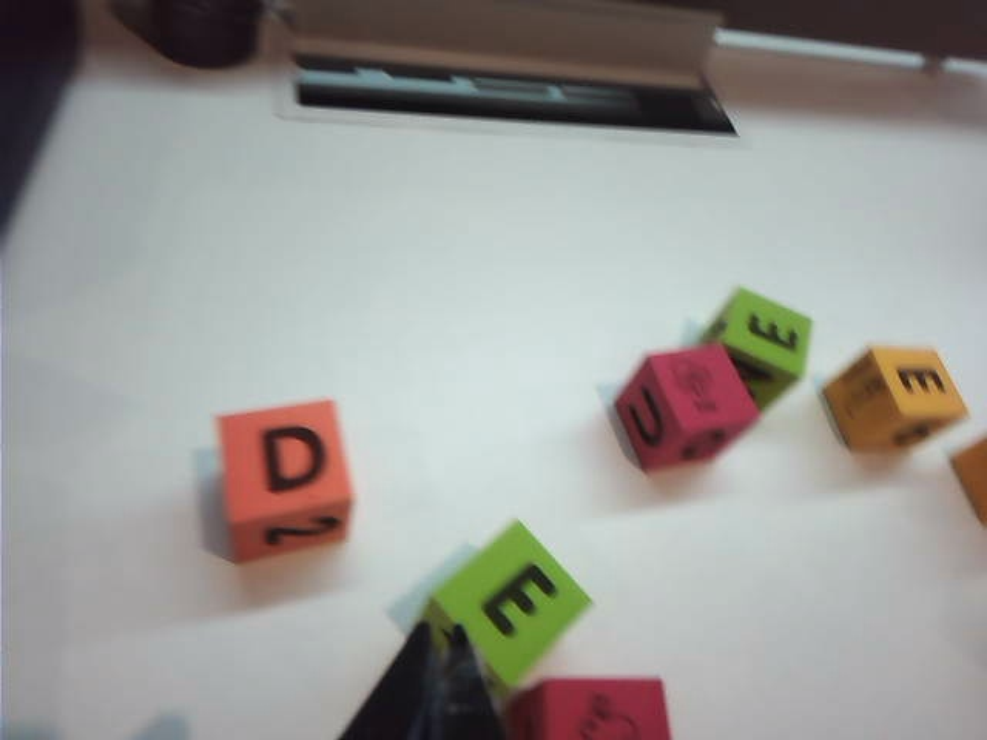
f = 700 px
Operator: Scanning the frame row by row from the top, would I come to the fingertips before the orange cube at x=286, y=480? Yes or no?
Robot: no
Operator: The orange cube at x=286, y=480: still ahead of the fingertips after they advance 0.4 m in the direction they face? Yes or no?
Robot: no
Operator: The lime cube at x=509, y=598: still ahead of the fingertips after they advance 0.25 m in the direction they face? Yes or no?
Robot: no
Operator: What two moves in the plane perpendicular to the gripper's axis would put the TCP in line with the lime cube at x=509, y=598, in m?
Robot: right 0.009 and down 0.142
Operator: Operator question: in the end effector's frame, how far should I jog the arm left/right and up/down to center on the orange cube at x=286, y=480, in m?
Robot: left 0.085 and down 0.103
